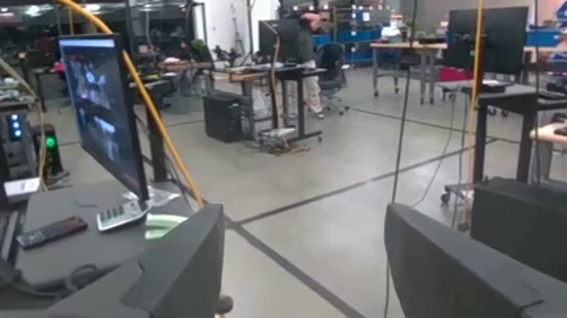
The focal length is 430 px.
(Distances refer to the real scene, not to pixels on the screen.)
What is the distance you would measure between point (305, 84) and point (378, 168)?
1.788m

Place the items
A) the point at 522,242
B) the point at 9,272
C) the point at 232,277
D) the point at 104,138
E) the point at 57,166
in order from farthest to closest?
the point at 57,166
the point at 232,277
the point at 522,242
the point at 104,138
the point at 9,272

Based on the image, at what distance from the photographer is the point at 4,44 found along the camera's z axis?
16.915 ft

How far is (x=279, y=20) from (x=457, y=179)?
267.9 centimetres

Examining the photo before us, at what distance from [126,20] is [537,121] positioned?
515.9cm

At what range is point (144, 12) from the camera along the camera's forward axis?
5.857 m

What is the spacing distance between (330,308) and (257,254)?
749 millimetres

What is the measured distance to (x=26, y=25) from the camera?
5.306 m

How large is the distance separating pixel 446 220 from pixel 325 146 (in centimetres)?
214.4

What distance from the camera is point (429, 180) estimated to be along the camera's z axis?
13.465 ft

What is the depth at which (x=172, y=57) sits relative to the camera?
609.1 cm

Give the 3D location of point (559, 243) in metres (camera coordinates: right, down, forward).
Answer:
(1.394, 0.427, 2.196)

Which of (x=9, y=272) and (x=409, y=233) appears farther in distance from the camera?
(x=9, y=272)

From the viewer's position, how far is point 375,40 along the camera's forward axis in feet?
20.746

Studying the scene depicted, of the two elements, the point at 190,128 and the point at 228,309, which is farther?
the point at 190,128

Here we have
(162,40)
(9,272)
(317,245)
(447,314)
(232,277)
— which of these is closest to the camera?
(447,314)

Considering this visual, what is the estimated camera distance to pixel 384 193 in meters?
3.885

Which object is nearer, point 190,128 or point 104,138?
point 104,138

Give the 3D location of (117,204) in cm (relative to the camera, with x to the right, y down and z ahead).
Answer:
(-50.1, 13.7, 127.5)

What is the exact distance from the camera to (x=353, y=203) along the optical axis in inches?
146.92

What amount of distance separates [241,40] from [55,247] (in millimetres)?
5449

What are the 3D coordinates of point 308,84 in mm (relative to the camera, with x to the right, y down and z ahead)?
(332, -1002, 5732)

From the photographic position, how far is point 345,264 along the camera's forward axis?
111.61 inches
